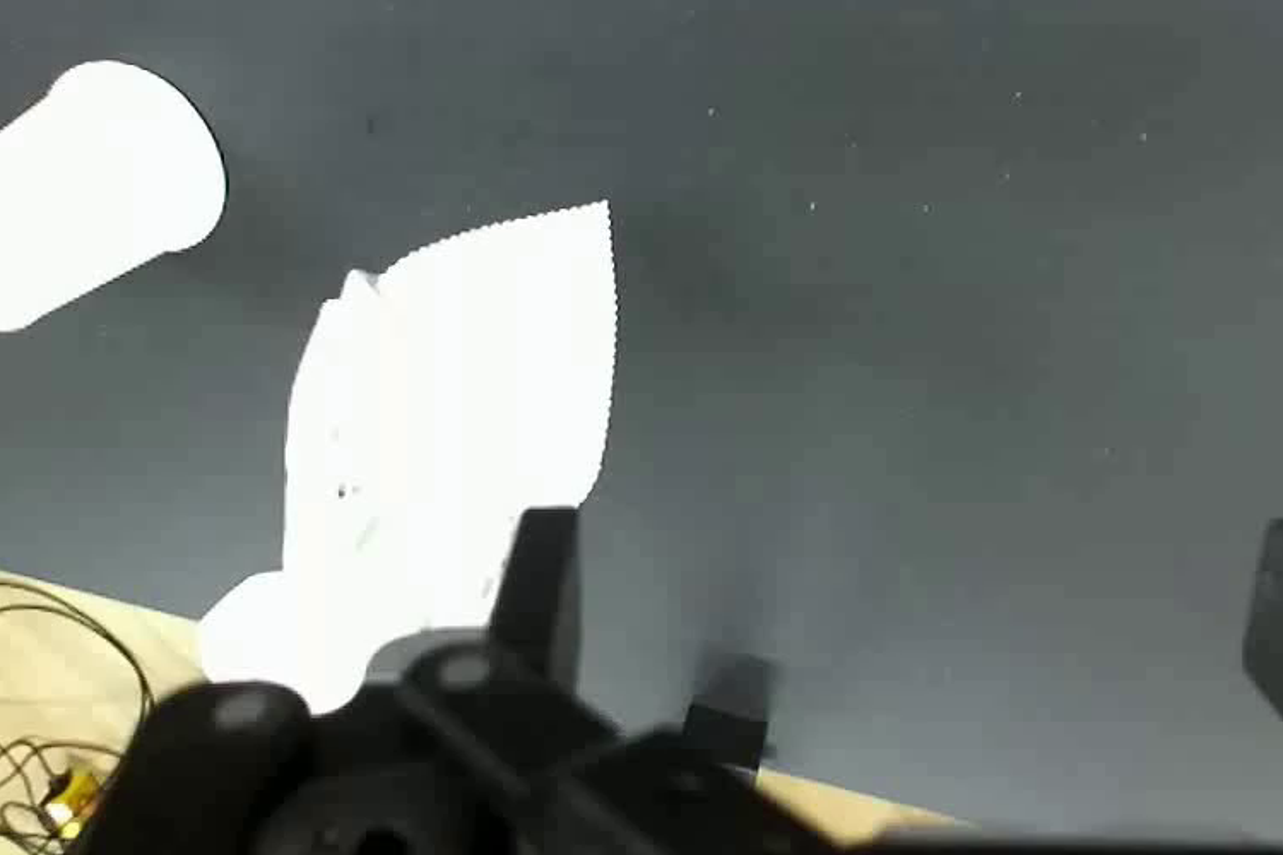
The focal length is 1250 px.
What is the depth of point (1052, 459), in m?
0.557
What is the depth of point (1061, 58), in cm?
46.3
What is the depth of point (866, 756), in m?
0.686
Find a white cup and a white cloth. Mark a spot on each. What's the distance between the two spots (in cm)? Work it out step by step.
White cup: at (65, 197), depth ≈ 50.0 cm
White cloth: at (467, 383), depth ≈ 32.8 cm
Difference across the image ≈ 20.6 cm
Depth difference = 50.0 - 32.8 = 17.2 cm
Total distance = √(difference across the image² + depth difference²) = √(20.6² + 17.2²) = 26.8 cm
